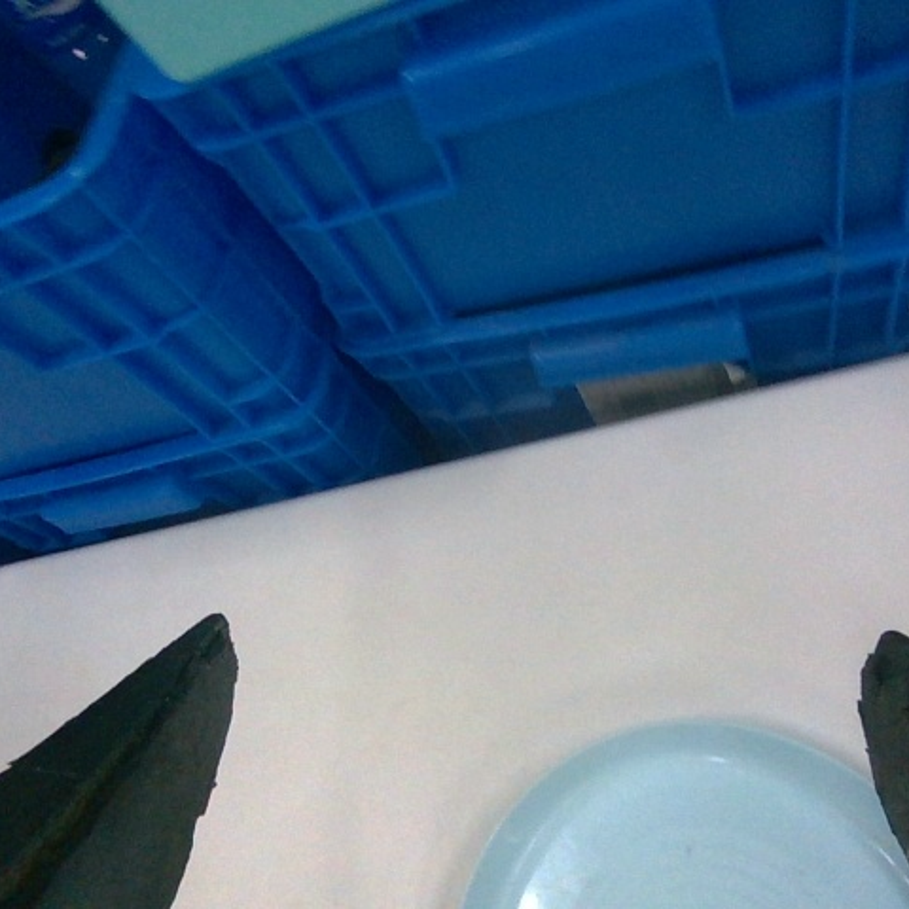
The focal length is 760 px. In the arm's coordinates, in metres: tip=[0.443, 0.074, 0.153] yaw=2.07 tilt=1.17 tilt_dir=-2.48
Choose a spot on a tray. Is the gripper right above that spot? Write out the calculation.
Tray: pixel (692, 834)
Spot straight below the gripper: (725, 875)
Offset right in the image ≈ -0.010 m
Offset up in the image ≈ 0.015 m
Image right, in the arm's axes = (cos(yaw), sin(yaw)) = (cos(2.07), sin(2.07)) = (-0.479, 0.878)
Image up, in the arm's axes = (-sin(yaw), cos(yaw)) = (-0.878, -0.479)
Move = offset right · image right + offset up · image up = -0.010 · (-0.479, 0.878) + 0.015 · (-0.878, -0.479) = (-0.008, -0.016) m
New position = tip + move = (0.443, 0.074) + (-0.008, -0.016) = (0.435, 0.058) m
Distance to move = √((-0.008)² + (-0.016)²) = 0.018 m
Lined up (within 0.02 m)? 0.018 < 0.02, so yes
